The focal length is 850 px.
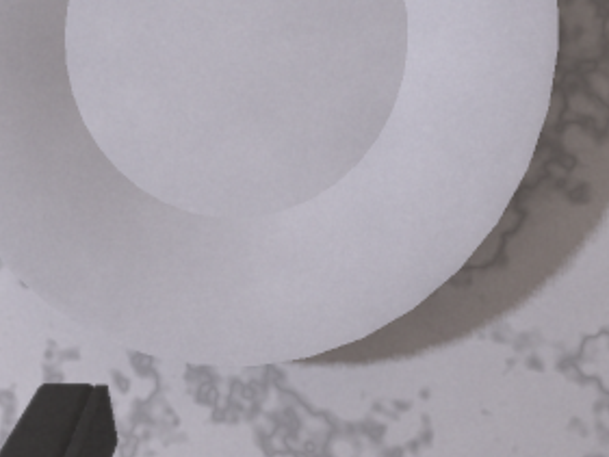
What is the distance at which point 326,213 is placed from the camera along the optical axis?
0.22m

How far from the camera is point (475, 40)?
0.20 metres

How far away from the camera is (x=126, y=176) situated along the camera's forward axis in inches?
9.35

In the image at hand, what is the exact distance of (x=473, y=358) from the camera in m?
0.22

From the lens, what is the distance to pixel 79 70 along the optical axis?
238 millimetres

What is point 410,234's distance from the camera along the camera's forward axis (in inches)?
8.27

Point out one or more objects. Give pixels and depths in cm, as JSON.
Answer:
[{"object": "plate", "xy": [237, 24], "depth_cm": 22.5}]
